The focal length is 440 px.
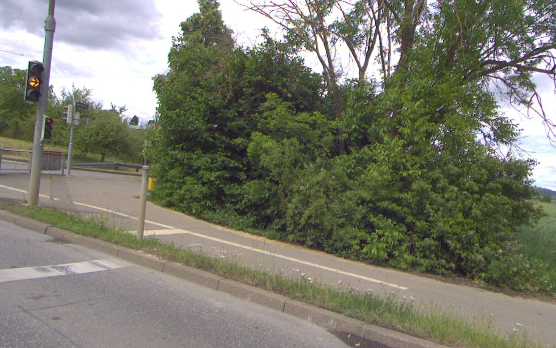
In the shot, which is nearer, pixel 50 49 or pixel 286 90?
pixel 50 49

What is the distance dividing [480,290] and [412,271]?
1.49m

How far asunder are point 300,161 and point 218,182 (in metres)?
2.60

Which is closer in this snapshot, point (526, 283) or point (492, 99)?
point (526, 283)

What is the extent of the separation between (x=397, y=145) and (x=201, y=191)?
601 cm

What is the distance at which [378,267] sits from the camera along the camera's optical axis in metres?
9.70

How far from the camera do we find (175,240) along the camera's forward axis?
363 inches

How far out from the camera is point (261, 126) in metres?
12.4

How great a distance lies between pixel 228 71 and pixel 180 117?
2.33 m

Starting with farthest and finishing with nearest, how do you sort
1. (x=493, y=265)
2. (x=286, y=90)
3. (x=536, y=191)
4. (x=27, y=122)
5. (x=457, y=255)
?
(x=27, y=122), (x=286, y=90), (x=536, y=191), (x=457, y=255), (x=493, y=265)

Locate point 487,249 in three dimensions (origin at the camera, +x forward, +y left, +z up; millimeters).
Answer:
(9401, -4611, -1586)

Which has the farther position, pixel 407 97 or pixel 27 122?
pixel 27 122

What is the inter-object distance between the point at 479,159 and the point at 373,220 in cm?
289

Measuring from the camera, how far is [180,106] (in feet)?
48.3

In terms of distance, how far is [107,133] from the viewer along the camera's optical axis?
4734 centimetres

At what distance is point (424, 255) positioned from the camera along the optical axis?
1001 cm

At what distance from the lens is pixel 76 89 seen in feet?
171

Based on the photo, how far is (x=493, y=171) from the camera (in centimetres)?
972

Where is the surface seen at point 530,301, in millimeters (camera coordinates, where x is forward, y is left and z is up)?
(8415, -5028, -2439)

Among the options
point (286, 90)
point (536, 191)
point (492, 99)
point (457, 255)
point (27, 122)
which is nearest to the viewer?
point (457, 255)

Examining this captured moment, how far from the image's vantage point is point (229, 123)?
43.3 feet

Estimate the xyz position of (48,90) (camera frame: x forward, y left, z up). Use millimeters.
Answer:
(10117, 5039, 1781)

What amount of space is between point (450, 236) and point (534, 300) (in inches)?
79.6
